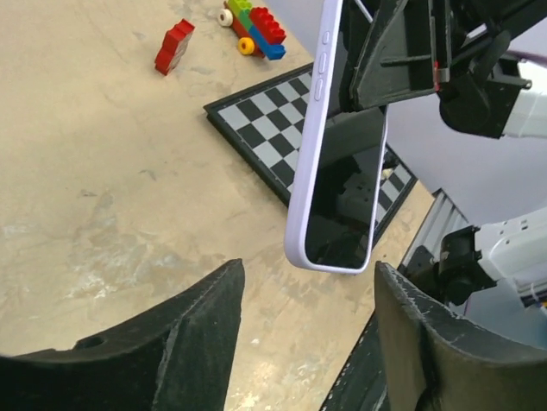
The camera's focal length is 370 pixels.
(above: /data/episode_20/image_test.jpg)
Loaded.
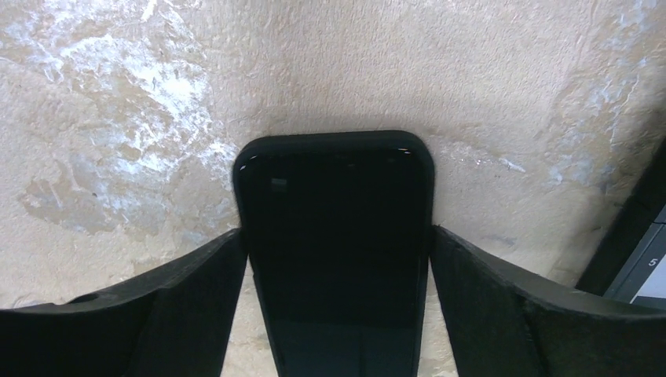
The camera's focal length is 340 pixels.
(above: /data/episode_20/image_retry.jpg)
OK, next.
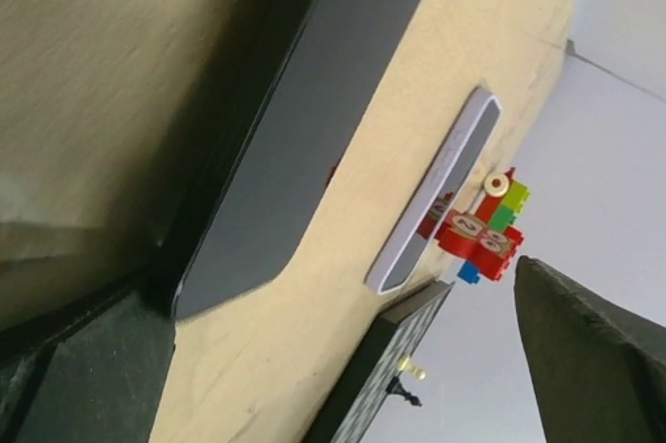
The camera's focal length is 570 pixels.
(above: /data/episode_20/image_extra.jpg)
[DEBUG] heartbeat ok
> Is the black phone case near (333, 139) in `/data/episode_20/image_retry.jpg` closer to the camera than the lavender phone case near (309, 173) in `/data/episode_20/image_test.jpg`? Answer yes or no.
yes
